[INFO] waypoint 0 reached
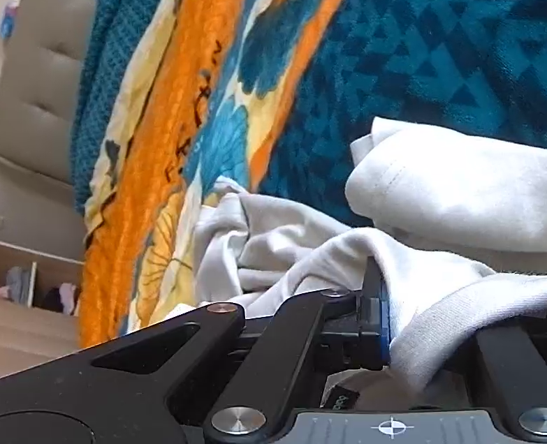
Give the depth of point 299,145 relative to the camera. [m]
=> about 0.383 m
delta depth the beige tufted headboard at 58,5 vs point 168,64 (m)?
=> about 0.536 m
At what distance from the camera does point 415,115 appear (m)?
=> about 0.257 m
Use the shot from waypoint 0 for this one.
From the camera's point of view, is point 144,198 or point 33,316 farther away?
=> point 33,316
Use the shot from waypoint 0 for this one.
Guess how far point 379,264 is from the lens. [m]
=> about 0.123 m
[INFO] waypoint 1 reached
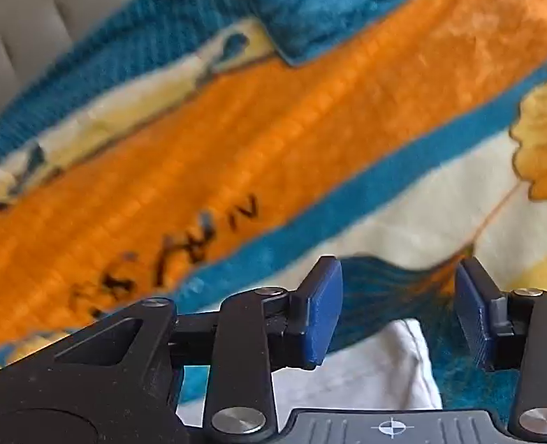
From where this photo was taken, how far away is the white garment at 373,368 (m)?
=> about 0.262 m
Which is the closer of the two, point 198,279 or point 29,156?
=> point 198,279
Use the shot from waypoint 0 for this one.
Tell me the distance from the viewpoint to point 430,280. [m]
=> about 0.114 m
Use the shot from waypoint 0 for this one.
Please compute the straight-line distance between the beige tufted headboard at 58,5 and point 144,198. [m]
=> about 1.124 m
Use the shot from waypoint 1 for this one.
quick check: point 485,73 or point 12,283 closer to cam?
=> point 485,73
